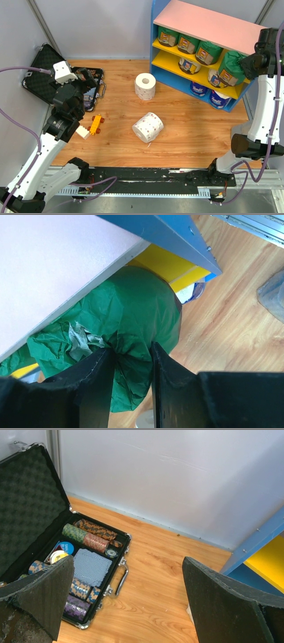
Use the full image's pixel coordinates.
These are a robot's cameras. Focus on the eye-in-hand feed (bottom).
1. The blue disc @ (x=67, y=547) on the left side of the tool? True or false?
true
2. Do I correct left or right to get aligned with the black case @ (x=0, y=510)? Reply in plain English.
Measured against the claw, the black case @ (x=0, y=510) lies left.
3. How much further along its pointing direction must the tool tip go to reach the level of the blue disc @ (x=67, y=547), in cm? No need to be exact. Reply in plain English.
In the gripper's forward direction, the gap from the tips to the blue disc @ (x=67, y=547) measures 24 centimetres.
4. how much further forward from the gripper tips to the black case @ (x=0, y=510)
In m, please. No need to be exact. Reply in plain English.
To be level with the black case @ (x=0, y=510), the gripper must still advance 0.22 metres.
